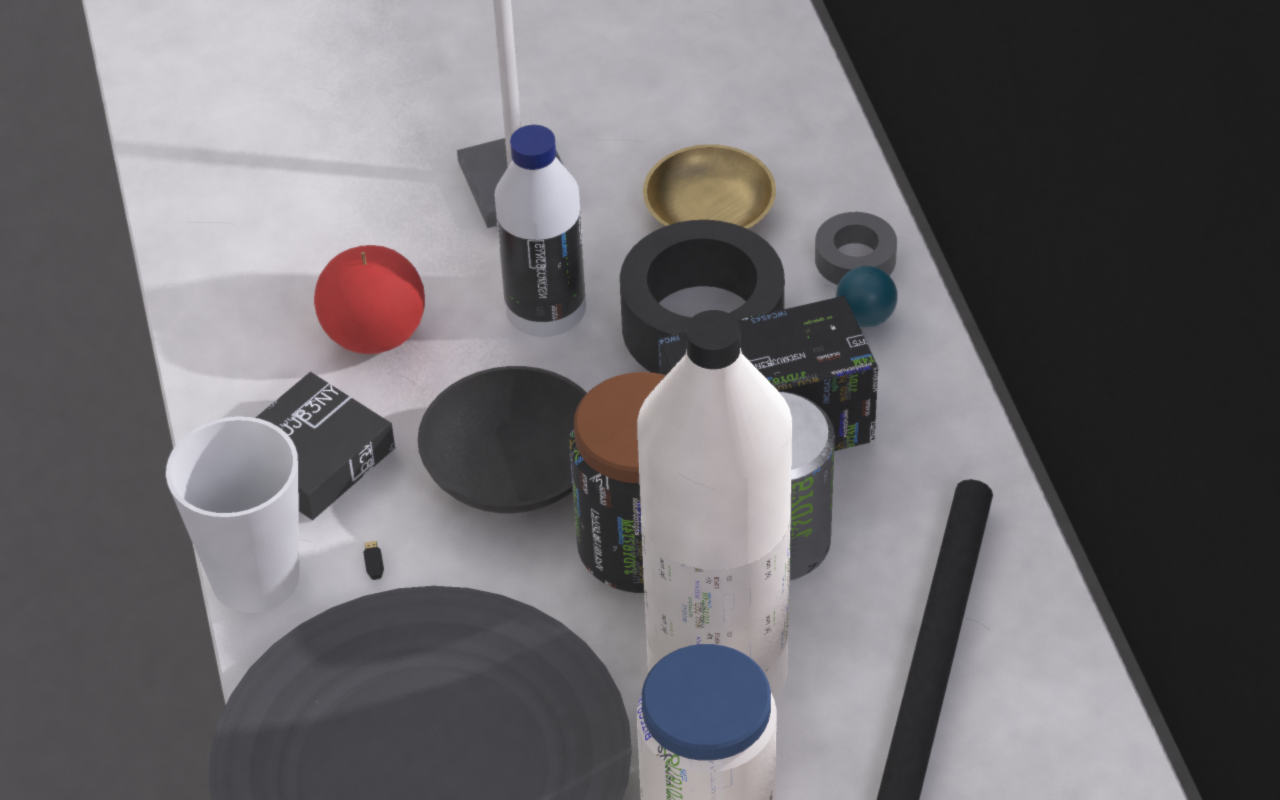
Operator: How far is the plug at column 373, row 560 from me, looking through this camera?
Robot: 183 centimetres
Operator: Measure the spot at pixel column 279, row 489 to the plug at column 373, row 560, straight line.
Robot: 8 centimetres
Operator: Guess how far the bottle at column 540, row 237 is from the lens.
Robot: 190 centimetres
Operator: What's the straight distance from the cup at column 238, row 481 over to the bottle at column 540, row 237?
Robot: 26 centimetres
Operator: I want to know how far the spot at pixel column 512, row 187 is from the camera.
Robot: 188 centimetres
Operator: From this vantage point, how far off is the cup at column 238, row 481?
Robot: 181 centimetres
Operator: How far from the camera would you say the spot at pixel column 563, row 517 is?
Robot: 186 centimetres
